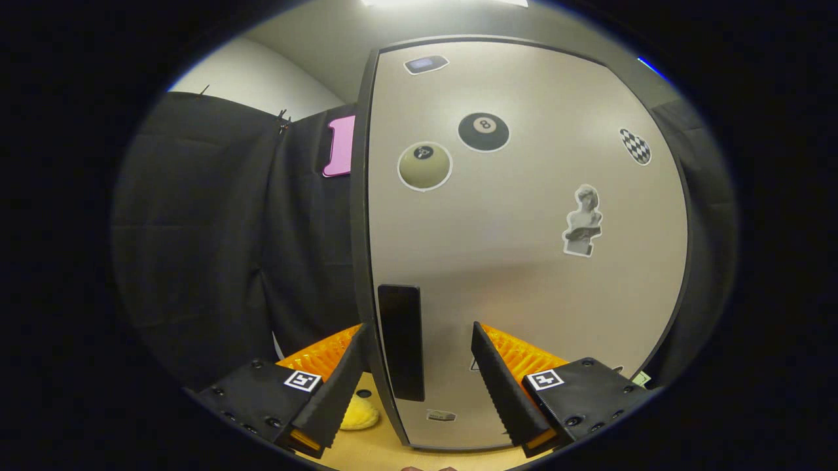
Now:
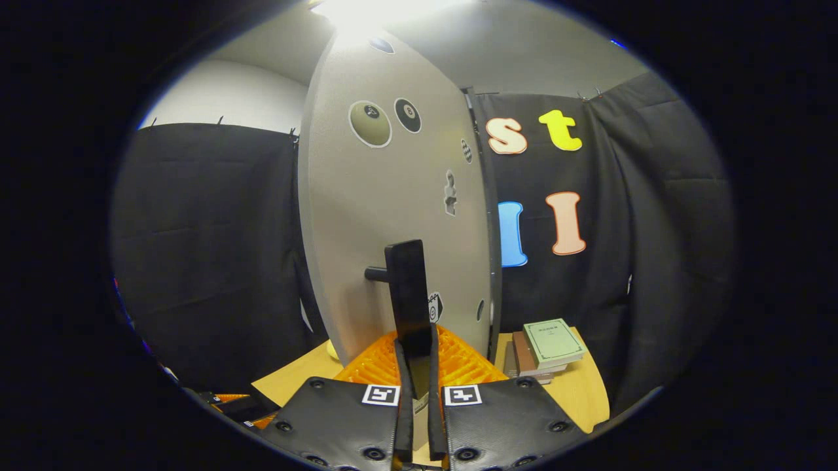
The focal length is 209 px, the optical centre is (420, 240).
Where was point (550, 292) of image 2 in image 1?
hidden
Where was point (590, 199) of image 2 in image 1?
hidden
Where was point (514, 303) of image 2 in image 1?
hidden
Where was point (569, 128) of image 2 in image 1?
hidden
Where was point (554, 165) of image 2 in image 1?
hidden
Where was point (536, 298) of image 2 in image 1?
hidden
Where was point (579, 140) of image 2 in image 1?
hidden
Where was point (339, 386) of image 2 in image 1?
on the gripper
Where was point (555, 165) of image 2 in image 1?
hidden
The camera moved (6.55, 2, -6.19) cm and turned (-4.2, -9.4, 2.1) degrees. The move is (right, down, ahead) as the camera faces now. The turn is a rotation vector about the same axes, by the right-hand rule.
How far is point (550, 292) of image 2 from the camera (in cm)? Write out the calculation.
In image 1: hidden, so can't triangulate
Estimated depth: about 76.8 cm
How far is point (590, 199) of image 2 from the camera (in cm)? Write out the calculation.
In image 1: hidden, so can't triangulate
Estimated depth: about 69.8 cm
